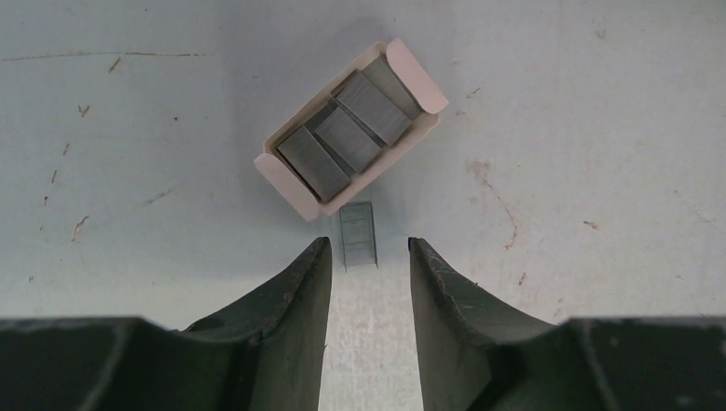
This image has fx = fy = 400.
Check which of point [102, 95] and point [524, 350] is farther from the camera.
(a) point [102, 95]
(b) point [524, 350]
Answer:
a
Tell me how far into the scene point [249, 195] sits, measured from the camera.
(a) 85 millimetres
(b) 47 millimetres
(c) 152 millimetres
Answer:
c
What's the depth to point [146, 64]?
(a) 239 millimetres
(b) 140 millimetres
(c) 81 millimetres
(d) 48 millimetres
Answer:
b
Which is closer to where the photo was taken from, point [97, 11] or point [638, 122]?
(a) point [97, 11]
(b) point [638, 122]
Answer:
a
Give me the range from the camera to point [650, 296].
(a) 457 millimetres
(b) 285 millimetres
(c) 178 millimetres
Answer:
c
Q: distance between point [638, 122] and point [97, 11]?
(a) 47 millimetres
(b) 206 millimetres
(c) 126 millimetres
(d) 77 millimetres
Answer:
b
